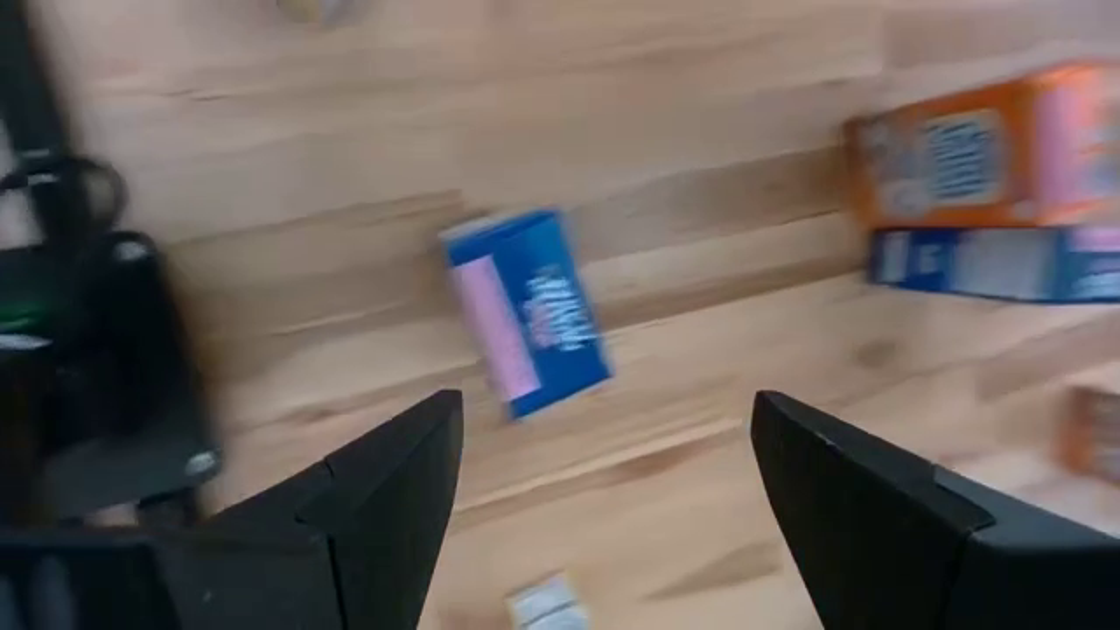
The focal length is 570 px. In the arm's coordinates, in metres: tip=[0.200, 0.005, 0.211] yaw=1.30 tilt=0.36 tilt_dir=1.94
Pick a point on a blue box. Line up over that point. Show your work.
Blue box: at (522, 296)
Where the gripper would land: (506, 332)
Offset right in the picture: about 0.006 m
Offset up in the picture: about 0.013 m
Picture right, in the arm's axes = (cos(yaw), sin(yaw)) = (cos(1.30), sin(1.30)) = (0.267, 0.964)
Picture up, in the arm's axes = (-sin(yaw), cos(yaw)) = (-0.964, 0.267)
Move = offset right * picture right + offset up * picture up = 0.006 * (0.267, 0.964) + 0.013 * (-0.964, 0.267) = (-0.011, 0.009) m
New position = tip + move = (0.200, 0.005) + (-0.011, 0.009) = (0.189, 0.014) m
Distance to move = sqrt((-0.011)^2 + 0.009^2) = 0.014 m
Already lined up (within 0.02 m)? 0.014 < 0.02, so yes
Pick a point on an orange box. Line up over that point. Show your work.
Orange box: at (982, 158)
Where the gripper would land: (506, 332)
Offset right in the picture: about 0.260 m
Offset up in the picture: about 0.078 m
Picture right, in the arm's axes = (cos(yaw), sin(yaw)) = (cos(1.30), sin(1.30)) = (0.267, 0.964)
Picture up, in the arm's axes = (-sin(yaw), cos(yaw)) = (-0.964, 0.267)
Move = offset right * picture right + offset up * picture up = 0.260 * (0.267, 0.964) + 0.078 * (-0.964, 0.267) = (-0.006, 0.271) m
New position = tip + move = (0.200, 0.005) + (-0.006, 0.271) = (0.194, 0.276) m
Distance to move = sqrt((-0.006)^2 + 0.271^2) = 0.271 m
Already lined up (within 0.02 m)? 0.271 >= 0.02, so no
